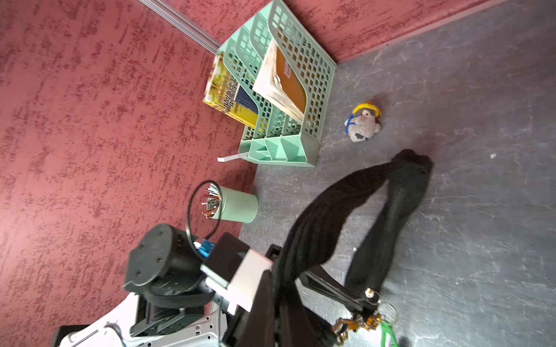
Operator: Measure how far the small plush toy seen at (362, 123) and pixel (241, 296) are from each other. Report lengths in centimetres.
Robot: approximately 42.6 centimeters
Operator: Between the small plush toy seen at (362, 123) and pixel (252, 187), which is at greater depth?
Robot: pixel (252, 187)
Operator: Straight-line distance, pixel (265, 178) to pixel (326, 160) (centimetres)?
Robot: approximately 27.4 centimeters
